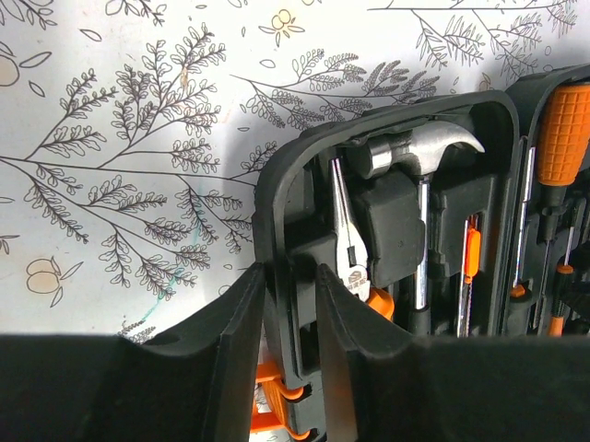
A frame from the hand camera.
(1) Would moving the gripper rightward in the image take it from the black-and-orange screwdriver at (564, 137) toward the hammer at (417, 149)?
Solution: no
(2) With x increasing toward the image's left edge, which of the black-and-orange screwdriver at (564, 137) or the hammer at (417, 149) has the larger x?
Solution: the hammer
